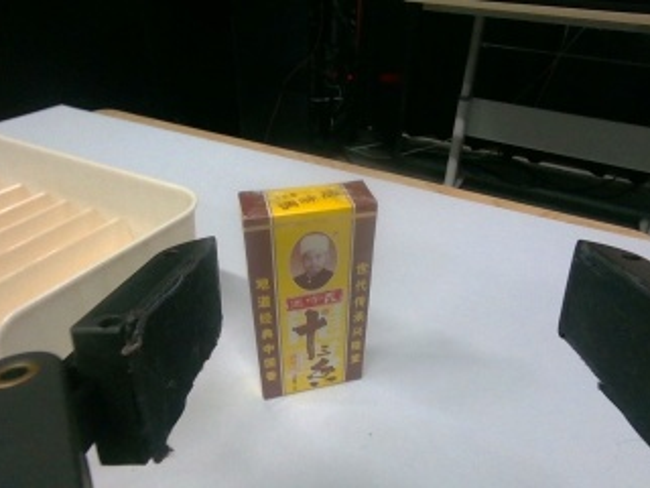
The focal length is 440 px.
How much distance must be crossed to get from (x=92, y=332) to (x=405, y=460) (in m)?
0.200

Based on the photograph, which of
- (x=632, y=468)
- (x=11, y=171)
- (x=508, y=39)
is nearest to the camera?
(x=632, y=468)

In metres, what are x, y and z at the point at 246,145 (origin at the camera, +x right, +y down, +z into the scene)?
(-0.105, -0.133, 0.603)

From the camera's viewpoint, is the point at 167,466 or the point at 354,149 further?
the point at 354,149

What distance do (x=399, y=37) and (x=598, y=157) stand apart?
0.905m

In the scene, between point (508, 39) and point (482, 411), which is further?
point (508, 39)

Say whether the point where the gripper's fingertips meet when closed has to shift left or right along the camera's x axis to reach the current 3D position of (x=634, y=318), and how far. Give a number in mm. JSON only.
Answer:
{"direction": "right", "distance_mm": 39}

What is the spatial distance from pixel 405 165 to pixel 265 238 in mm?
1798

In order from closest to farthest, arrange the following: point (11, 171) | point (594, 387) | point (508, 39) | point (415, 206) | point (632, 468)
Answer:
point (632, 468), point (594, 387), point (11, 171), point (415, 206), point (508, 39)

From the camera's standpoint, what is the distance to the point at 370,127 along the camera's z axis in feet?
6.780

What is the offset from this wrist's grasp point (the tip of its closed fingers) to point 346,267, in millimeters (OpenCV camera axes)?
(-4, 5, 97)

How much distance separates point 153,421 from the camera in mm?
70

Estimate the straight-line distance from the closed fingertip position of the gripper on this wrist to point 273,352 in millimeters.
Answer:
133

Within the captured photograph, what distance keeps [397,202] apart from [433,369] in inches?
8.35

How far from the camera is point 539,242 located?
38.8cm

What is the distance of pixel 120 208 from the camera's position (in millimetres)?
290

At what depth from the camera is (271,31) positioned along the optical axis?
159.7 centimetres

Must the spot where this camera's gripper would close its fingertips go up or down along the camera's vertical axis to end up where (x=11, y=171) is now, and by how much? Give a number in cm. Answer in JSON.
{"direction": "up", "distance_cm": 5.9}

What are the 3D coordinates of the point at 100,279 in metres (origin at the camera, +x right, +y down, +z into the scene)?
(-0.101, 0.016, 0.203)

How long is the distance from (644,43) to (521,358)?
5.444 ft

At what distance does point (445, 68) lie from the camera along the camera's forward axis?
178.3cm

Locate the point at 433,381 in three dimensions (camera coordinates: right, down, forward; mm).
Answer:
(65, 82, 262)

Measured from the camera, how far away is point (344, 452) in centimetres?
22.5

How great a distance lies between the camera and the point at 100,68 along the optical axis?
114.8cm

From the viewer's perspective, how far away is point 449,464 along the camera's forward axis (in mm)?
220

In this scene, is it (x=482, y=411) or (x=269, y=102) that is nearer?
(x=482, y=411)

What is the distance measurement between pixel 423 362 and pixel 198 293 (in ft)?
0.709
